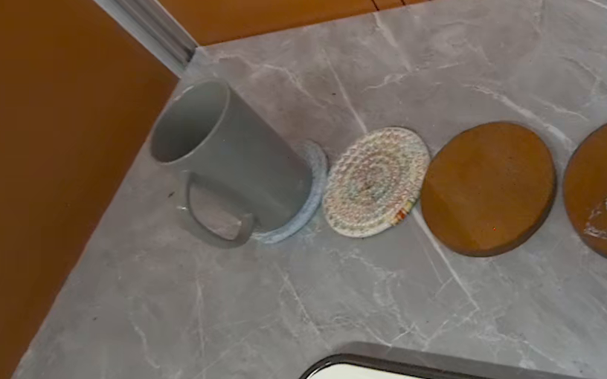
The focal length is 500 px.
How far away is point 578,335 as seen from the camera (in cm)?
28.2

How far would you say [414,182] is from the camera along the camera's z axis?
16.31 inches

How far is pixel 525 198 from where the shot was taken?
1.108 feet

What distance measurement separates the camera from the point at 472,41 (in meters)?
0.467

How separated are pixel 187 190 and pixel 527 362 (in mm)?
272

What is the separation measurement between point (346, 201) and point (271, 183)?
0.211 ft

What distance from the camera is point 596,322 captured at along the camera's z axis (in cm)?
27.8

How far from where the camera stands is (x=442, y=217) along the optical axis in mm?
375

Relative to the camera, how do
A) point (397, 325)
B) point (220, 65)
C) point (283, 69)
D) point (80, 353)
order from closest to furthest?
1. point (397, 325)
2. point (80, 353)
3. point (283, 69)
4. point (220, 65)

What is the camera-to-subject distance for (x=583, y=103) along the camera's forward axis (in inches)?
14.12

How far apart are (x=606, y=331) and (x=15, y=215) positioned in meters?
0.627

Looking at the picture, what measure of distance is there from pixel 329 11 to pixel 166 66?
0.289m

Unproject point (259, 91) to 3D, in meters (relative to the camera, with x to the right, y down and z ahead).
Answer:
(-0.046, -0.111, 0.637)

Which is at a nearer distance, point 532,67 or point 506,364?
point 506,364

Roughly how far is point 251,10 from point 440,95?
357mm

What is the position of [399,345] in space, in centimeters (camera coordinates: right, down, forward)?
(7.0, 10.5, 35.7)

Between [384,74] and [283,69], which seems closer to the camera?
[384,74]

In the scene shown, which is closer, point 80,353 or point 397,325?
point 397,325

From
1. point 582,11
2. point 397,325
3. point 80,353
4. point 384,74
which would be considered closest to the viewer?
point 397,325

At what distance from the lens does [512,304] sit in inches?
12.56

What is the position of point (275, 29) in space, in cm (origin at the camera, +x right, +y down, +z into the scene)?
(-3.1, -21.0, 73.4)

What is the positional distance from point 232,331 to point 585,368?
0.296 m

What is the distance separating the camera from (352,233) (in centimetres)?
42.8
